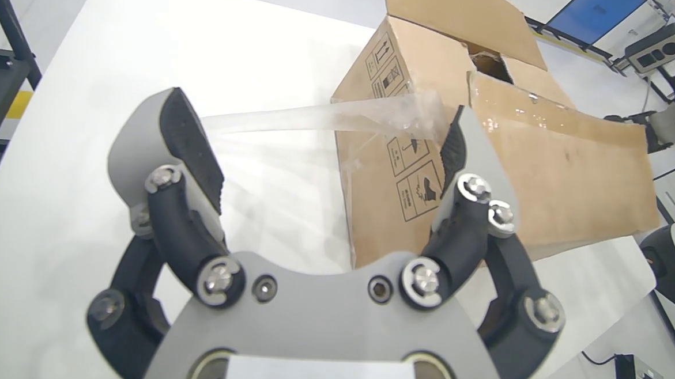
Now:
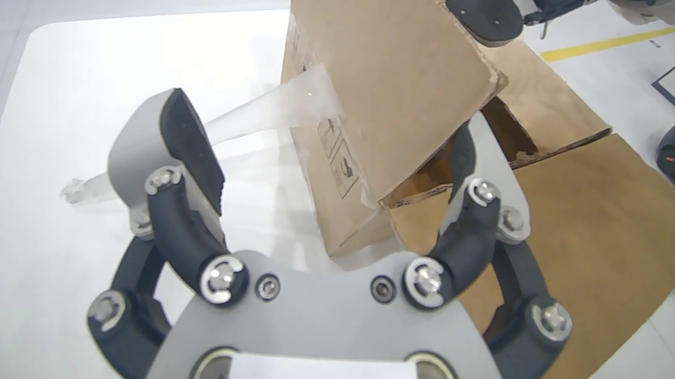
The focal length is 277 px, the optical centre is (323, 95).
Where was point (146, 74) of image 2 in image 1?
[209, 44]
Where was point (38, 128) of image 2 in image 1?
[96, 67]
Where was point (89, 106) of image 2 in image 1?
[150, 61]
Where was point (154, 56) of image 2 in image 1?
[220, 30]
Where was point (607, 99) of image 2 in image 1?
hidden
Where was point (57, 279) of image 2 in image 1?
[87, 233]
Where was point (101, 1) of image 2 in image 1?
out of view
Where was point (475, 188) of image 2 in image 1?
on the gripper
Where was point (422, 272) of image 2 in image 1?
on the gripper
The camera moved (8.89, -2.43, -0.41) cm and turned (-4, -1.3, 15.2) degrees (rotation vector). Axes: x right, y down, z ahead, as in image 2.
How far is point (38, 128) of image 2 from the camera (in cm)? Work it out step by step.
Same point in image 1: (96, 67)
Lens distortion: too large to triangulate
Estimated depth: about 31.3 cm
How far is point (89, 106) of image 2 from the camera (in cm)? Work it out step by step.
Same point in image 1: (150, 61)
Lens distortion: too large to triangulate
Estimated depth: about 34.6 cm
